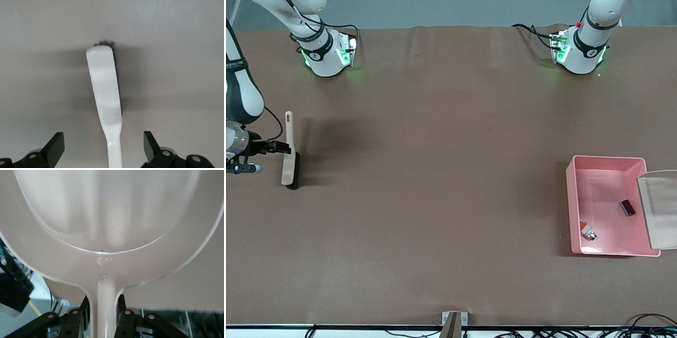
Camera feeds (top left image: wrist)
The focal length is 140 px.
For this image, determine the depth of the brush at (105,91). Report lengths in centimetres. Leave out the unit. 21.1
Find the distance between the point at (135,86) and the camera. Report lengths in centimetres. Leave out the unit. 24.4
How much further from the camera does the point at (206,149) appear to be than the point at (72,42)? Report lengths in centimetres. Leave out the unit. 4.7
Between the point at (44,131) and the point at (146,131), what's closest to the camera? point at (146,131)
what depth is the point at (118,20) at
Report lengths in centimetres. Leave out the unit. 20.9
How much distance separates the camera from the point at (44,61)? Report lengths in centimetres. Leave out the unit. 24.6
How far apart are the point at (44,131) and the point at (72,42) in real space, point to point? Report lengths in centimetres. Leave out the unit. 21.3
